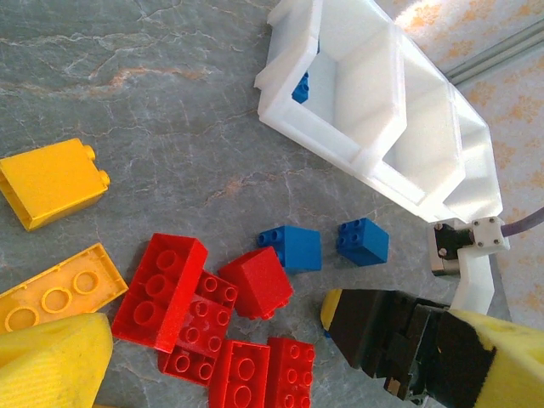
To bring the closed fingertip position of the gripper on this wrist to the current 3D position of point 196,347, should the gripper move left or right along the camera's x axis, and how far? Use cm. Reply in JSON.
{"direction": "left", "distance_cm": 4.4}

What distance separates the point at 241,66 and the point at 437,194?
0.858 ft

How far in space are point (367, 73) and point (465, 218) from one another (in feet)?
0.81

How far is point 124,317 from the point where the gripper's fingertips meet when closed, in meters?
0.13

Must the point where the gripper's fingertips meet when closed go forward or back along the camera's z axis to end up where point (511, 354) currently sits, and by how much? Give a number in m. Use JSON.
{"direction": "back", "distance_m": 0.029}

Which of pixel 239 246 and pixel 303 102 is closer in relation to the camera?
pixel 239 246

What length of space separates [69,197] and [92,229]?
37 millimetres

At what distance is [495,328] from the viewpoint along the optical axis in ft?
0.25

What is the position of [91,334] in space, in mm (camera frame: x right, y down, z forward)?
(-46, 34, 87)

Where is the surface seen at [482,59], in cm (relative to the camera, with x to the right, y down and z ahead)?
(44.6, -30.3, 68.8)

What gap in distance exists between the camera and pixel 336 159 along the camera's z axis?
0.32m

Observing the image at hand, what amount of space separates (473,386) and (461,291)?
165mm

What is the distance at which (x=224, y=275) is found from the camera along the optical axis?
0.24 m

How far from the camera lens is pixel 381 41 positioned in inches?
14.51

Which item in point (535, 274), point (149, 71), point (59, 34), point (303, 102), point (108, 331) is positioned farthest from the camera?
point (535, 274)

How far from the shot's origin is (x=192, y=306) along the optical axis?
0.669 ft

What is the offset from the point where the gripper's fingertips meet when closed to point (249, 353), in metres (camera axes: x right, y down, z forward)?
(-0.013, 0.064, 0.128)

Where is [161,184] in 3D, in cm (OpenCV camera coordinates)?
(-7.5, -1.4, 23.5)

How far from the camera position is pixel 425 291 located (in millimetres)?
416

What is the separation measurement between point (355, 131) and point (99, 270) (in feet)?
0.89

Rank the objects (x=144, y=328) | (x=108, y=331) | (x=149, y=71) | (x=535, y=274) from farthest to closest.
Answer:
(x=535, y=274) > (x=149, y=71) > (x=144, y=328) > (x=108, y=331)

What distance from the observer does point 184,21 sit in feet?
0.94

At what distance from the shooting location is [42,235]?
0.18 m

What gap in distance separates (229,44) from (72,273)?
24.0 centimetres

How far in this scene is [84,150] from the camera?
178 mm

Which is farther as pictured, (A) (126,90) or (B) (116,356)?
(A) (126,90)
